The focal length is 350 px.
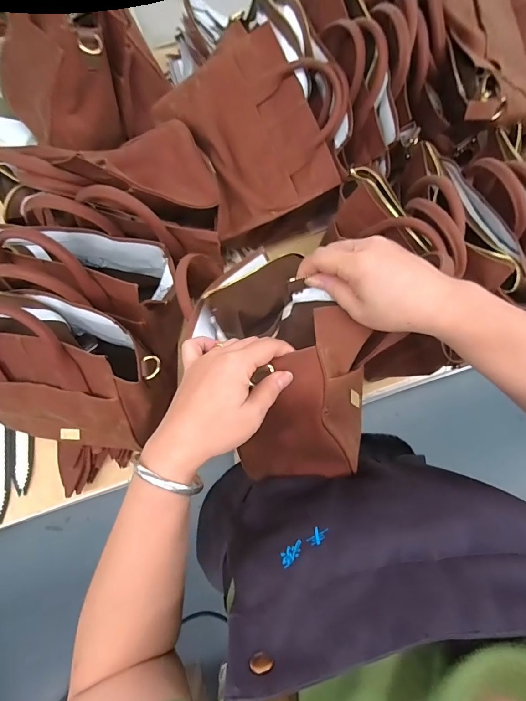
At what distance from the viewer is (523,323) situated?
0.263 metres

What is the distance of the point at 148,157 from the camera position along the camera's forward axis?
0.463 metres

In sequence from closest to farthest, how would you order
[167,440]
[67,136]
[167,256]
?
[167,440] → [167,256] → [67,136]

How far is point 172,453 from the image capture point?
0.255m

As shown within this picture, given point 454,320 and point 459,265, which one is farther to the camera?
point 459,265

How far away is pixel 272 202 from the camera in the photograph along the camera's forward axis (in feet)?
1.672

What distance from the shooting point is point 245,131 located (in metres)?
0.499

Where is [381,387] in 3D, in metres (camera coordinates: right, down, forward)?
(0.195, 0.061, 0.579)

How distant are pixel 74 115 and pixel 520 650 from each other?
0.690 m

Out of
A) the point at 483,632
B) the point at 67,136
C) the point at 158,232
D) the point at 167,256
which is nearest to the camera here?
the point at 483,632

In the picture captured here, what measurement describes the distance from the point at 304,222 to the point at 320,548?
570 mm

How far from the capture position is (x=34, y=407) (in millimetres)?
462

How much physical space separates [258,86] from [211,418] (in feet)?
1.551

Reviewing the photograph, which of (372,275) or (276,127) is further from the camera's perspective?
(276,127)

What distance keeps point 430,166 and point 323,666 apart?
532 millimetres

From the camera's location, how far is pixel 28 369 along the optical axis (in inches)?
17.06

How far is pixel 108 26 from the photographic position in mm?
476

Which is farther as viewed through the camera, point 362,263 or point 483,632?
point 362,263

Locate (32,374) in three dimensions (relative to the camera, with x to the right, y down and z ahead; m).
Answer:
(-0.287, 0.030, 0.438)

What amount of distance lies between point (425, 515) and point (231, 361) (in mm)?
164

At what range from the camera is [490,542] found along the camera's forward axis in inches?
7.57

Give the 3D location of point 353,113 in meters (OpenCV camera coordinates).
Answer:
(0.128, -0.336, 0.499)

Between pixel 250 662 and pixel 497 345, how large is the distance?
9.99 inches
